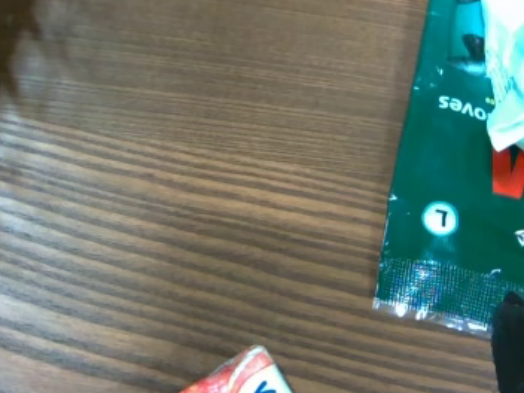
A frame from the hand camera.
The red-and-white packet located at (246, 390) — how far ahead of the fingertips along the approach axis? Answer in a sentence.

The along-axis distance from the fingertips to the red-and-white packet located at (246, 390) works out to 0.046 m.

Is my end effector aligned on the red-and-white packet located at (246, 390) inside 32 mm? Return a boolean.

false

